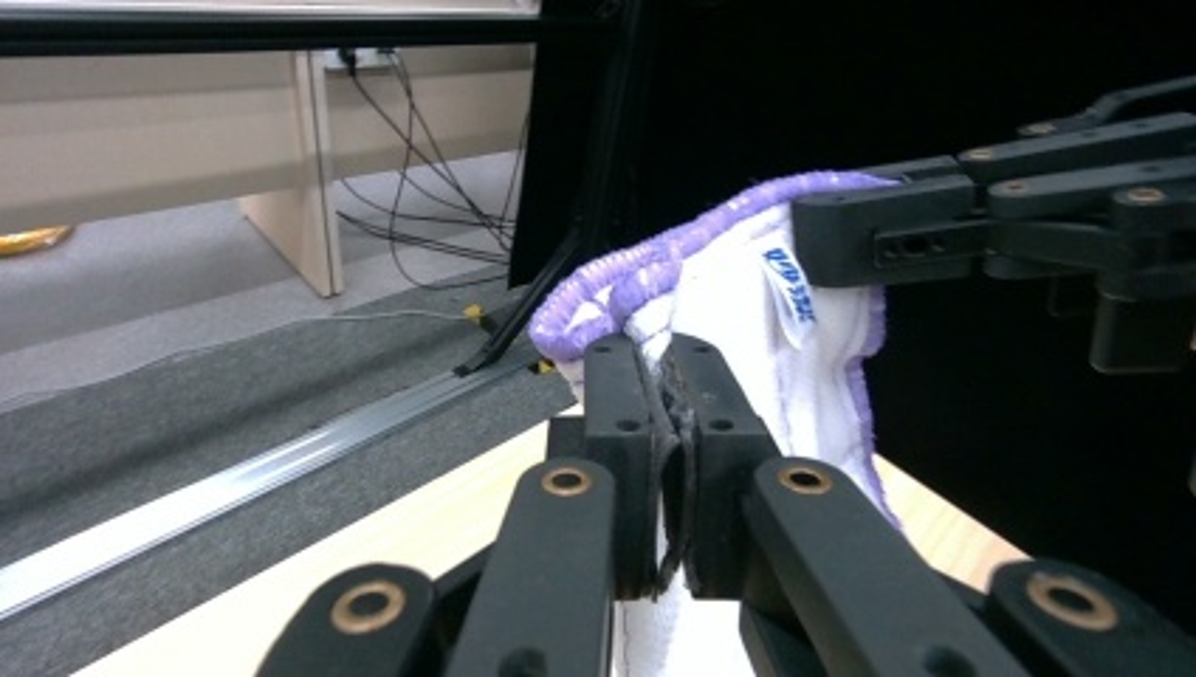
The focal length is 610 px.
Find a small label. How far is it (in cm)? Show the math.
Position in the image: (791, 289)
Endpoints: (777, 245), (804, 337)
Size in pixels = √((804 - 777)² + (337 - 245)²) = 96 px
Real size ≈ 2.4 cm
Depth = focal length × real size / size in pixels = 610 × 2.4 / 96 = 15.2 cm
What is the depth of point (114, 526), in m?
1.006
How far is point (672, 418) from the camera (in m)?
0.088
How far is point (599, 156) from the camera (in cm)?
133.1
